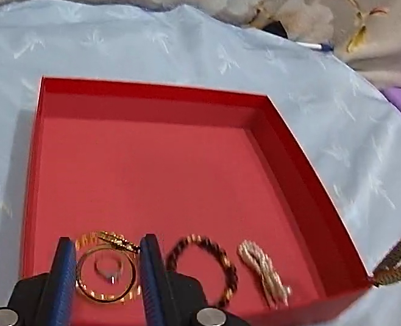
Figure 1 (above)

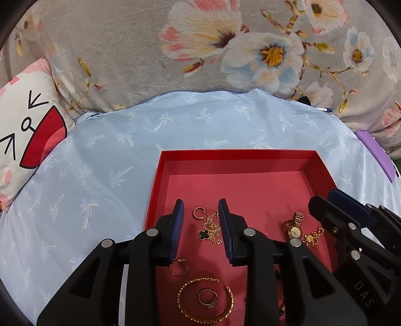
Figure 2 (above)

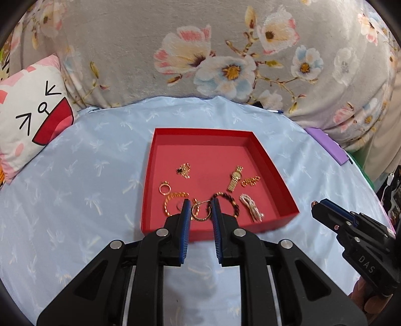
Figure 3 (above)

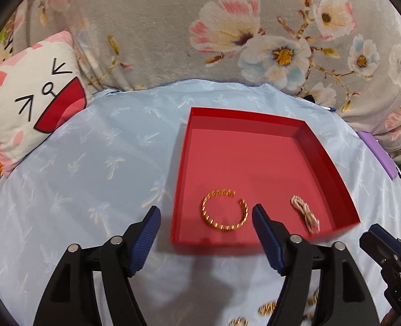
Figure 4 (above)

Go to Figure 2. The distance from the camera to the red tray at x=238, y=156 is 0.21 m.
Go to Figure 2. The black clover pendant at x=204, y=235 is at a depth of 0.17 m.
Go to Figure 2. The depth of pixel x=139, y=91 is 0.36 m.
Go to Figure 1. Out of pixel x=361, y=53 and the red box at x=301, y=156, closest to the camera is the red box at x=301, y=156.
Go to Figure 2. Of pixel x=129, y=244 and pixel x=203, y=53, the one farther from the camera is pixel x=203, y=53.
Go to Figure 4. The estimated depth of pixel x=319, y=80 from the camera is 0.37 m.
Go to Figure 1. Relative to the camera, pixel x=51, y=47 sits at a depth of 0.42 m.
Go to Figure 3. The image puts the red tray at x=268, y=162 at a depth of 0.30 m.
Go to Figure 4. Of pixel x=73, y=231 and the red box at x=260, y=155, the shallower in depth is pixel x=73, y=231.
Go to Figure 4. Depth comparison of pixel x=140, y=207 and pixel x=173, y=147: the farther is pixel x=173, y=147.
